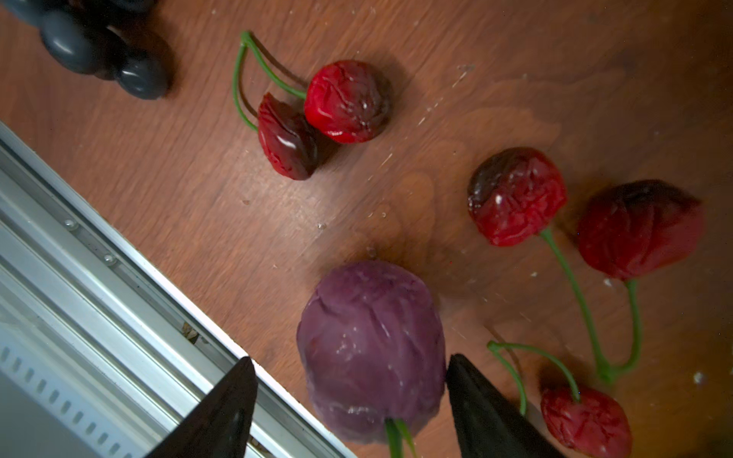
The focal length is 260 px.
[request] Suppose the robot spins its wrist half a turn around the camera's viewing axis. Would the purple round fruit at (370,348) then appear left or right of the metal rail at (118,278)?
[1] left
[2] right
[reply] 1
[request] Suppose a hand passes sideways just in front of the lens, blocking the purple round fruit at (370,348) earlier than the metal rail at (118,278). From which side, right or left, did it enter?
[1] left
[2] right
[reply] 2
